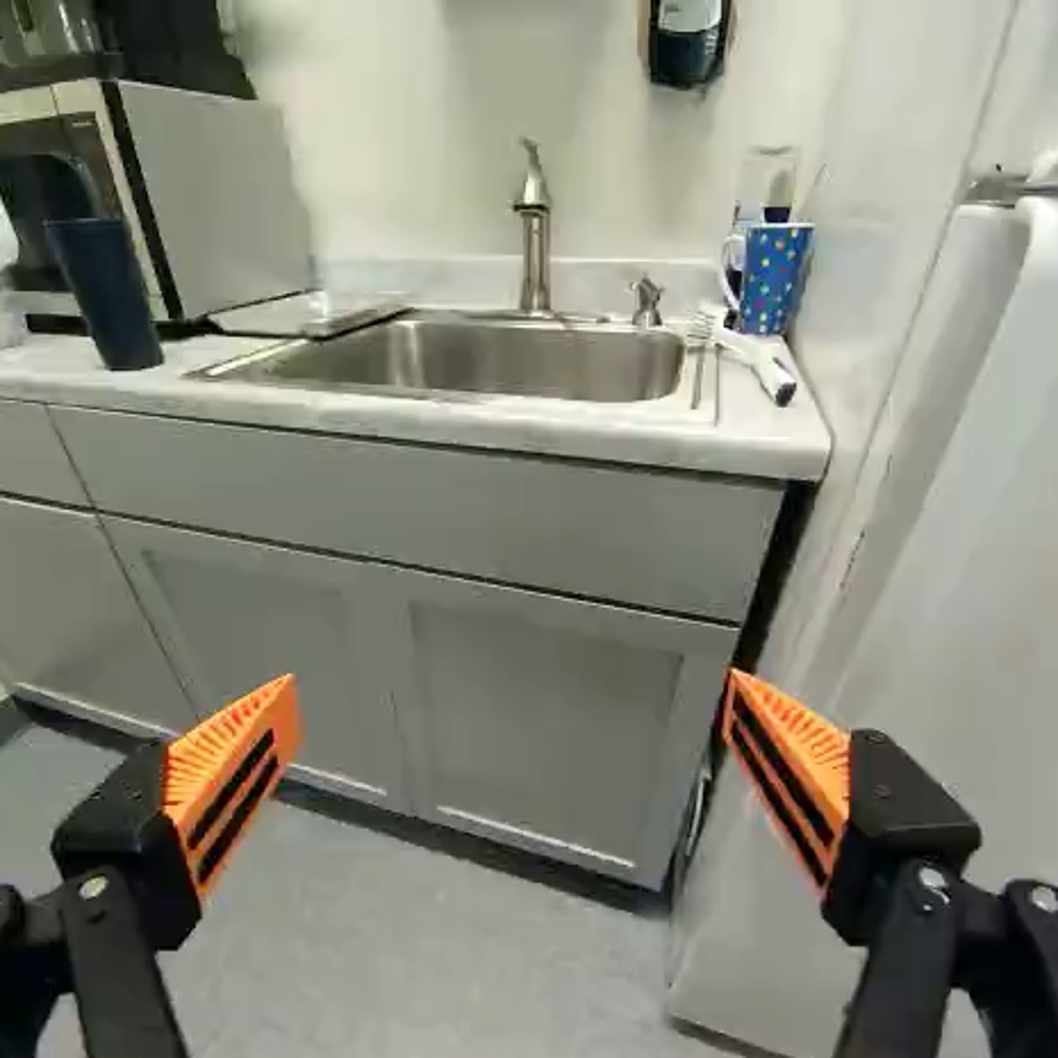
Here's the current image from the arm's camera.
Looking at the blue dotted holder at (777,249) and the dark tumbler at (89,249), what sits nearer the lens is the dark tumbler.
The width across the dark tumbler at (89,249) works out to 7.5 cm.
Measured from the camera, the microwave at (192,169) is 79.8 cm away.
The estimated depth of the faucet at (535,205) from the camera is 83.6 cm.
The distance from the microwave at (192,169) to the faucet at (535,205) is 51.9 cm.
